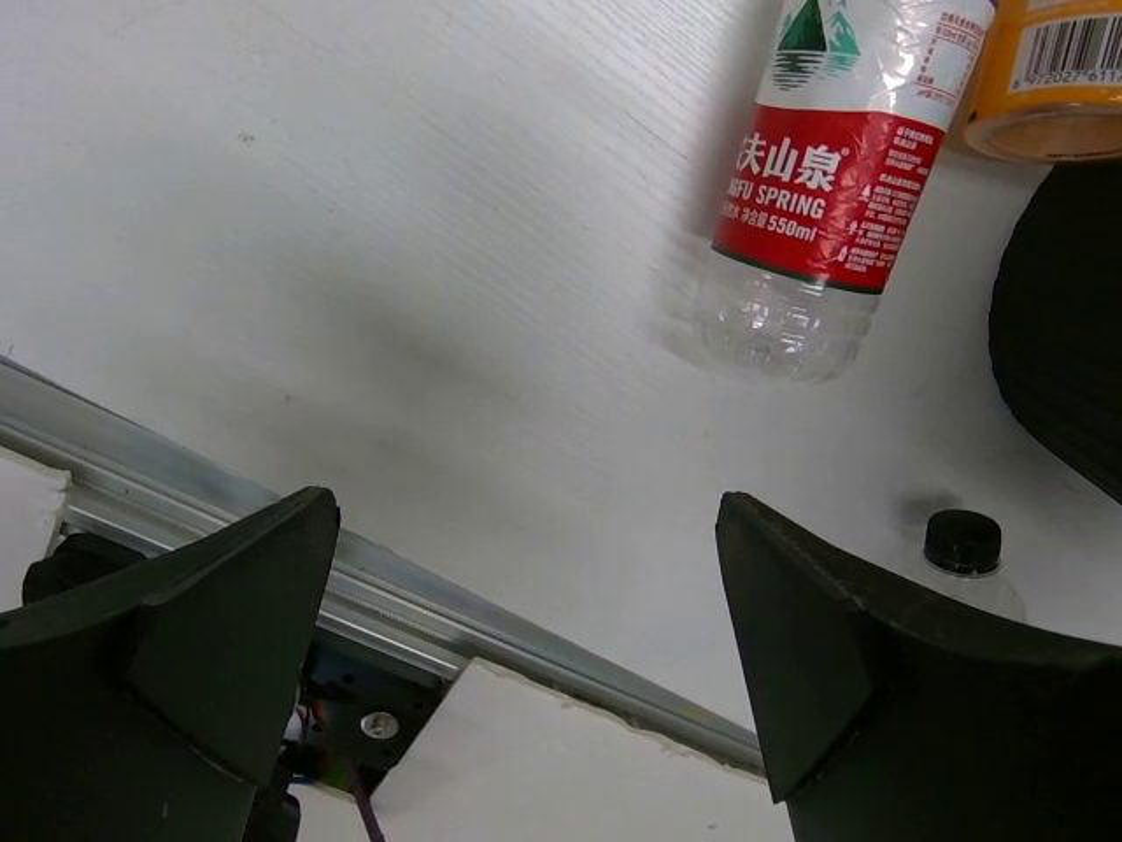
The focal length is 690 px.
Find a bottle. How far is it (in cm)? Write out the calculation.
Position in the image: (863, 83)
Opposite edges: (742, 147), (918, 201)
Size in the image = sqrt((918 - 742)^2 + (201 - 147)^2) = 184 px
True size ≈ 5.9 cm
Distance = focal length * true size / size in the image = 690 * 5.9 / 184 = 22.1 cm
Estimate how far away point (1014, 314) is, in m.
0.28
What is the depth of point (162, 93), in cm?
24.6
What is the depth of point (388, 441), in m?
0.31
